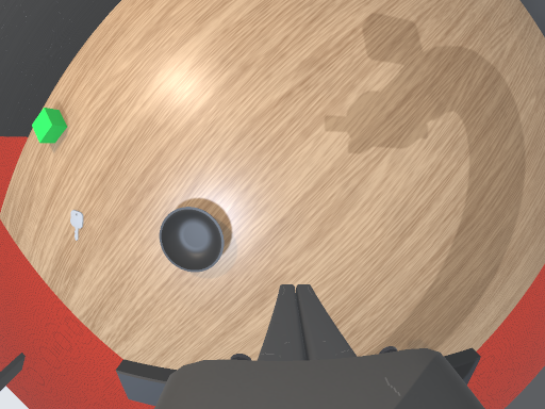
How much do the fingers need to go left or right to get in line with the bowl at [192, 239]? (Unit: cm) Around 12.0 cm to the left.
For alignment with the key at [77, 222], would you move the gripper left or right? It's left for the key at [77, 222].
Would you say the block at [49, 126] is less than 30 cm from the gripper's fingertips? no
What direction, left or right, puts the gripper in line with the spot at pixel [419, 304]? Right.
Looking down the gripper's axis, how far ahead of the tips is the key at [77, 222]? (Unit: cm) About 22.2 cm.
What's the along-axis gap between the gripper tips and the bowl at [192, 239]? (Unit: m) Looks like 0.223 m.
